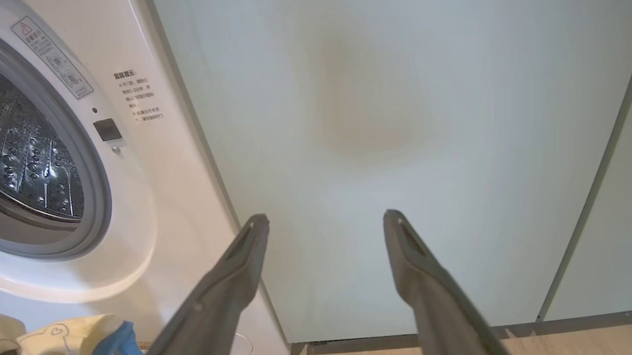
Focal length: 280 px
How far into the scene is the pale cabinet door @ (x=391, y=151), counting from the camera? (in meters) Return JSON. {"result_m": 0.284}
Between the pale cabinet door @ (x=391, y=151) and the point at (x=49, y=39), what's the distance? (in meters) Return JSON. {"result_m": 0.346}
Depth to the point at (x=314, y=185), please. (in meters) Return JSON. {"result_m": 0.308}
Is the point at (x=174, y=249) nearer to the camera than the point at (x=49, y=39), or the other way round? Return JSON. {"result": "point at (x=49, y=39)"}
Distance of the point at (x=613, y=74) from the lens? (in meters) Return JSON. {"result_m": 0.234}
How much distance separates the camera from the point at (x=498, y=177)? (in meters) Return JSON. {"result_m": 0.293}
